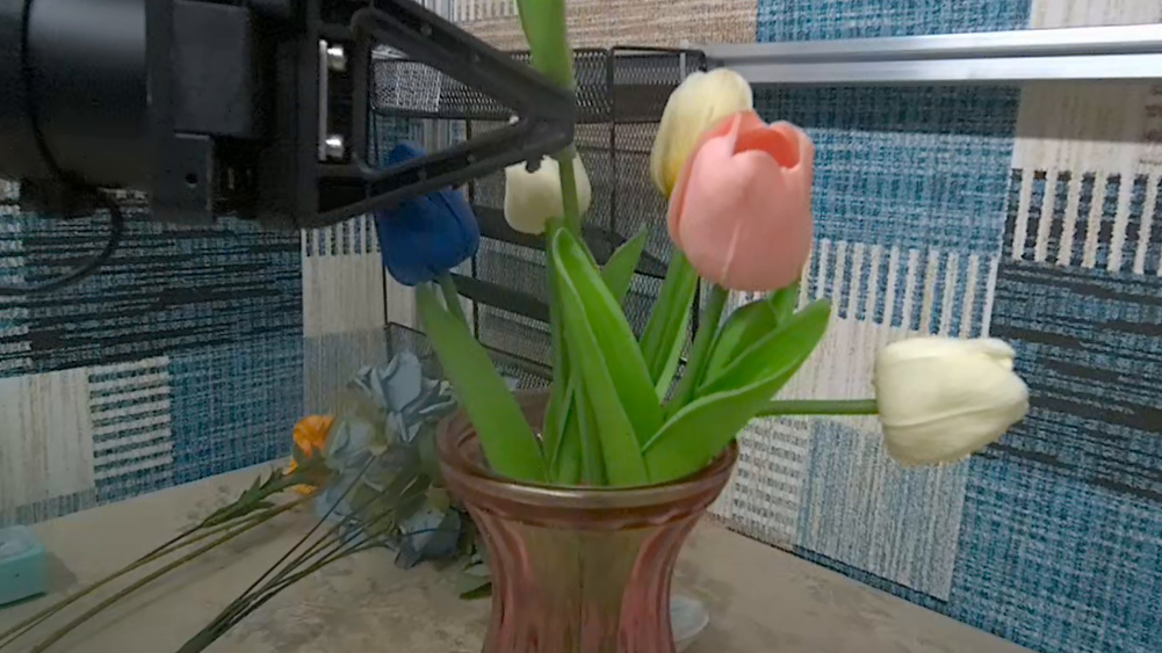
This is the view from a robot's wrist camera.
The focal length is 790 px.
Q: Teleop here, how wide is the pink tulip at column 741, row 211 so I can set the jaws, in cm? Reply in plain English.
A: To grasp the pink tulip at column 741, row 211, the gripper must open about 3.3 centimetres.
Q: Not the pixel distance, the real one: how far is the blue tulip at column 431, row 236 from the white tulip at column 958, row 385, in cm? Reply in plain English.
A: The actual distance between the blue tulip at column 431, row 236 and the white tulip at column 958, row 385 is close to 17.2 centimetres.
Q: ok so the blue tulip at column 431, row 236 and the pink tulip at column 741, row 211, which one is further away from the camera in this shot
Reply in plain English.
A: Out of the blue tulip at column 431, row 236 and the pink tulip at column 741, row 211, the one further from the camera is the blue tulip.
